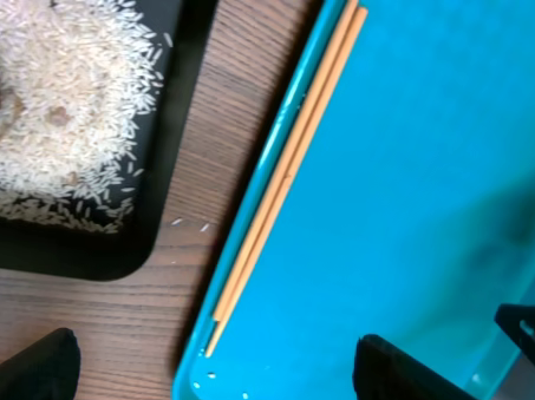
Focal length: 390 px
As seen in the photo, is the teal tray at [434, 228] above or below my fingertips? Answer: above
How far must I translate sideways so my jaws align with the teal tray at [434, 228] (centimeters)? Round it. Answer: 16 cm right
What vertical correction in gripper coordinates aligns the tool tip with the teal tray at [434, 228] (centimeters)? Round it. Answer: 6 cm down
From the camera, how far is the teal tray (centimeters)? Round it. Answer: 29 cm
